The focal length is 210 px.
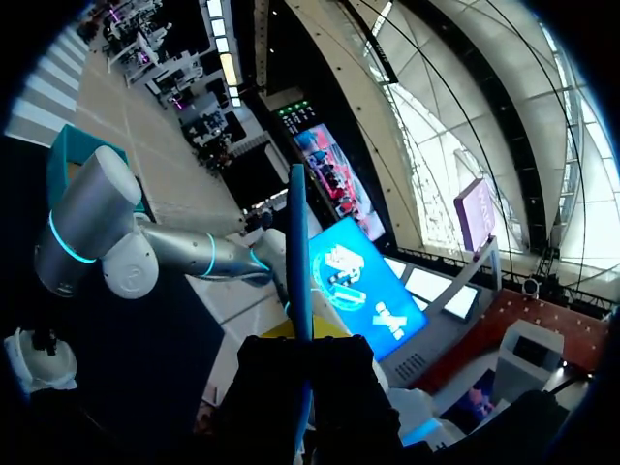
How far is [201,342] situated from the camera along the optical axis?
69.1 cm

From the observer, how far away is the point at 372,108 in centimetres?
571.2

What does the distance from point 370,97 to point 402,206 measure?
4.010 m

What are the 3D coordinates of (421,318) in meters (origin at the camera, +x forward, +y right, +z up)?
(1.208, 0.802, -0.572)

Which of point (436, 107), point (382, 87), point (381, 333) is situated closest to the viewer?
point (381, 333)

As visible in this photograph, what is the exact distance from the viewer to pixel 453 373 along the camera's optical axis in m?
1.393

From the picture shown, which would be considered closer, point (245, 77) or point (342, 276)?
point (342, 276)

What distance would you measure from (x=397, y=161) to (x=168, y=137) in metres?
7.012

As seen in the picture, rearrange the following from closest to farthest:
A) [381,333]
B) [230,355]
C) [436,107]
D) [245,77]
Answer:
[230,355] < [381,333] < [436,107] < [245,77]

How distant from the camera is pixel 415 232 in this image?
20.102 ft

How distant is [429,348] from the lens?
202.9cm

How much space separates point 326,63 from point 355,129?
267.5 cm

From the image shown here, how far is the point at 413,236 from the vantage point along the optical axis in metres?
6.207

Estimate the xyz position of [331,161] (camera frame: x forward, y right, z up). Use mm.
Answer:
(7190, 868, 2807)

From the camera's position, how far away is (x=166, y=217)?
7.981 ft

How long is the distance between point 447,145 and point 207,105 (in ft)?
25.335

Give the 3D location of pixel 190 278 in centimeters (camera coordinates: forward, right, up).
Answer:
(92.9, -61.5, -21.5)

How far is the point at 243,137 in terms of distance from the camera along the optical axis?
6.790 metres

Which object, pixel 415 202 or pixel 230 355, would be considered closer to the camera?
pixel 230 355

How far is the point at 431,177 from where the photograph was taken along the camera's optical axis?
5.311m

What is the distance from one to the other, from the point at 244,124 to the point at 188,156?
2.971 m

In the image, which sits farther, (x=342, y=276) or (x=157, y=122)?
(x=157, y=122)

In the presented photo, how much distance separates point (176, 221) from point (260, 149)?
541.1cm
